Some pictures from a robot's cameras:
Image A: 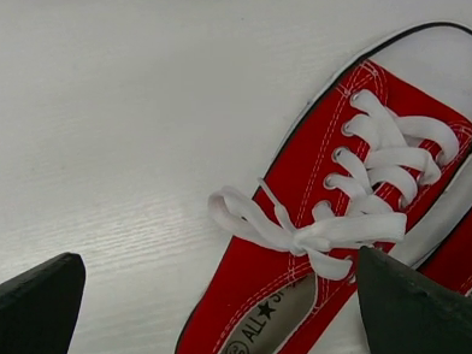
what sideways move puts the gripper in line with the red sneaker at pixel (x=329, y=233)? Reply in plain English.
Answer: Roughly 4.4 cm to the right for the red sneaker at pixel (x=329, y=233).
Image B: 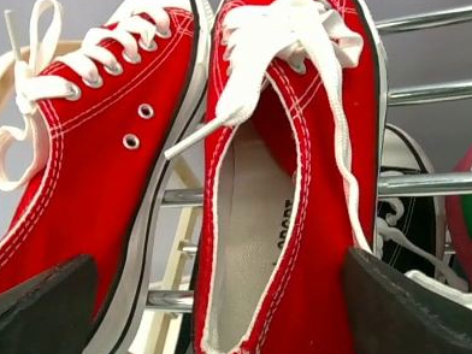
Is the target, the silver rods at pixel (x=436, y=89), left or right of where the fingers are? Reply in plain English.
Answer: I'd say right.
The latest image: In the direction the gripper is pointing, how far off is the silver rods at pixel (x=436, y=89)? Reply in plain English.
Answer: Estimated 11.6 cm.
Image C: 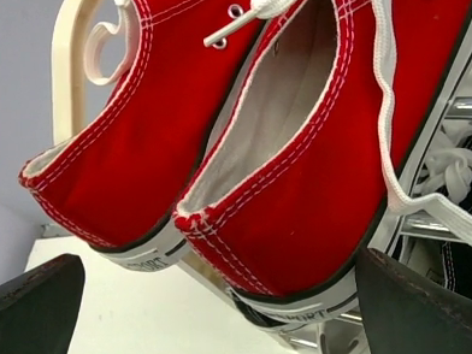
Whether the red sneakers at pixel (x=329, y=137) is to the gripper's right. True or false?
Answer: true
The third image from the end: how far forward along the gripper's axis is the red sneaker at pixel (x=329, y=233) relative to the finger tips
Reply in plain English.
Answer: 3.3 cm.
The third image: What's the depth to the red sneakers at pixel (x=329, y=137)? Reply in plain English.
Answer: The red sneakers at pixel (x=329, y=137) sit about 13.8 cm away.
